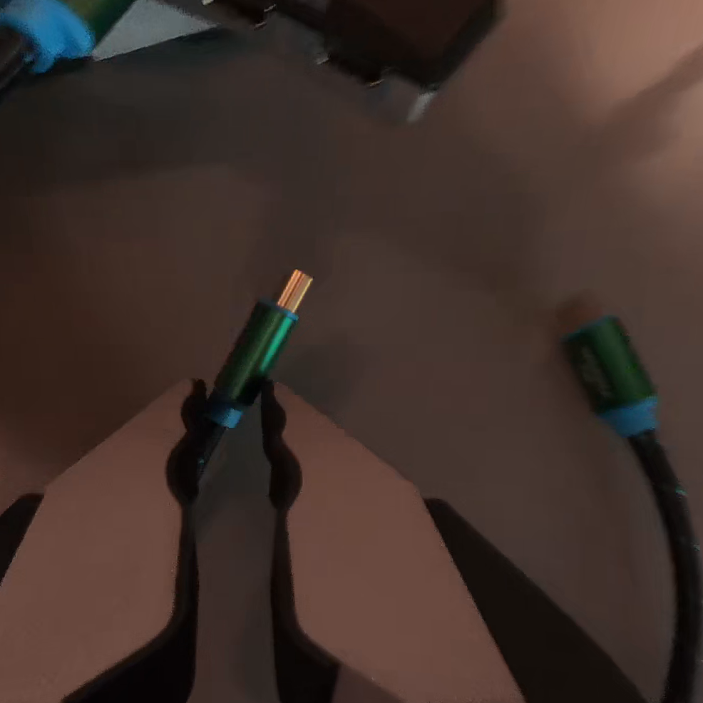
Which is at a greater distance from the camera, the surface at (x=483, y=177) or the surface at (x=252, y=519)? Looks like the surface at (x=483, y=177).
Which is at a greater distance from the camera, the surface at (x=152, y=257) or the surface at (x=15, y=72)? Looks like the surface at (x=152, y=257).
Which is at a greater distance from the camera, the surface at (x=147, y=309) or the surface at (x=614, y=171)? Looks like the surface at (x=614, y=171).
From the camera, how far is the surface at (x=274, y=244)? Roughly 18.5 cm.
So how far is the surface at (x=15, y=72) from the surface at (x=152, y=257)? I'd say 8.0 cm.
